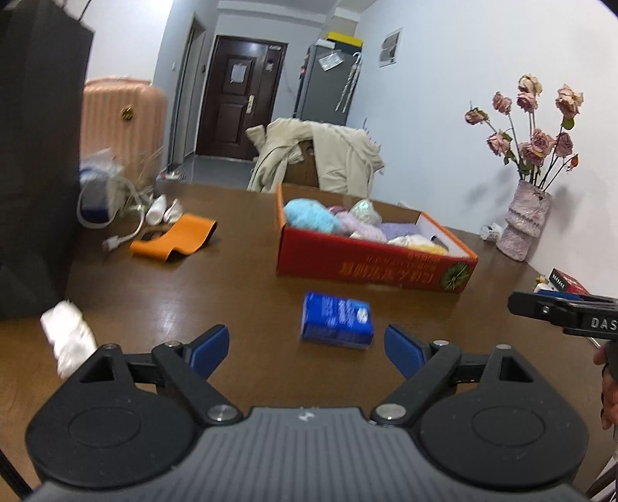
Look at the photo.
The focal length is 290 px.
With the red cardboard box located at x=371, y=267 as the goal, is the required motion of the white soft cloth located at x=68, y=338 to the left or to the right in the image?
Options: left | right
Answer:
right
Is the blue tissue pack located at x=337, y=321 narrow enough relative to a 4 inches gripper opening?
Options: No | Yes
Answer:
Yes
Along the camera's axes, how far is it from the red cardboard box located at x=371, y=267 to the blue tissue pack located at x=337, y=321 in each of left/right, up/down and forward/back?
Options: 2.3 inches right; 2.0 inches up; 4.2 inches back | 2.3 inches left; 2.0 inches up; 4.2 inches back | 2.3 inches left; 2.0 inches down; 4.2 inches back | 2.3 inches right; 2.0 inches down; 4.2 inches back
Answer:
2.3 inches left; 2.0 inches down; 4.2 inches back
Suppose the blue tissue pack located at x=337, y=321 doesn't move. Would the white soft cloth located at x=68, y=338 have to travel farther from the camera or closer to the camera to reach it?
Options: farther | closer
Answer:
farther
